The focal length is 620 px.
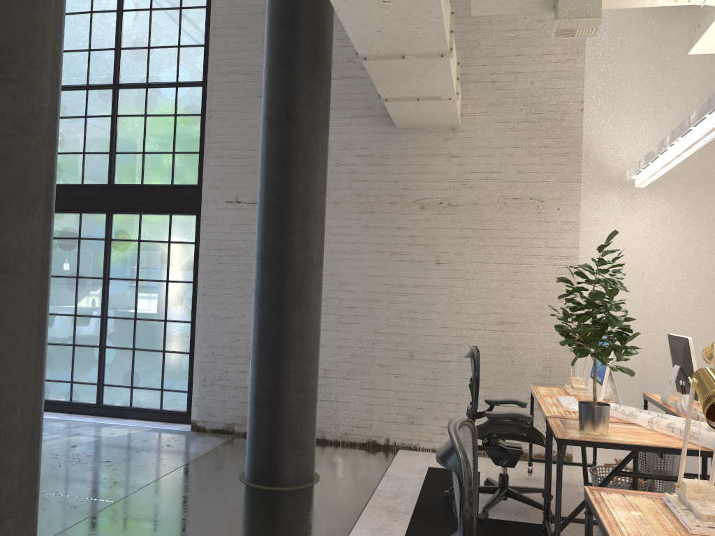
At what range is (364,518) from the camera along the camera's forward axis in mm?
3939

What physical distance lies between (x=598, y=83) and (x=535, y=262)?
1681 mm

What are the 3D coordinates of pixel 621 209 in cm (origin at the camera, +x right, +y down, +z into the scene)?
(230, -60, 541)

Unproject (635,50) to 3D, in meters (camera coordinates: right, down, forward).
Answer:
(2.43, -1.99, 5.43)

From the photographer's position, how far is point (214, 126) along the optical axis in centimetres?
623

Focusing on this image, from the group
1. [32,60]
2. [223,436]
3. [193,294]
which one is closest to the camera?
[32,60]

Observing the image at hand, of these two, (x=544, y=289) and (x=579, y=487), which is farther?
(x=544, y=289)

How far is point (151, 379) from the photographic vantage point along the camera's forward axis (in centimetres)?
662

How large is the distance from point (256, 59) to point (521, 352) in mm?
3814

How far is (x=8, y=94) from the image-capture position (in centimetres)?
164

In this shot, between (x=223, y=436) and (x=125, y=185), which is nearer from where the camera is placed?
(x=223, y=436)

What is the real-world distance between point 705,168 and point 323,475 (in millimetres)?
4098

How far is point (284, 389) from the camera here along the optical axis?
4.51 m

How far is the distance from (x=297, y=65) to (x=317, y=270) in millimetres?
1524

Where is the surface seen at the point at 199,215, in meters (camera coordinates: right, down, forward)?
(-1.66, -0.65, 6.51)

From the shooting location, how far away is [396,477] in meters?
4.84

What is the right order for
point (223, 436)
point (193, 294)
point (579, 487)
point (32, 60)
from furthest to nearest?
point (193, 294)
point (223, 436)
point (579, 487)
point (32, 60)

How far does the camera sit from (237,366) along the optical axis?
609 centimetres

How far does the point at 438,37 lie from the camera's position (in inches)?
148

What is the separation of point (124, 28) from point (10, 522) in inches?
252

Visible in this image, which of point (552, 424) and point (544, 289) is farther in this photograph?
point (544, 289)

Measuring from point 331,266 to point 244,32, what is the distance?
252cm

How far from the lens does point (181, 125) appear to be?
21.8 feet
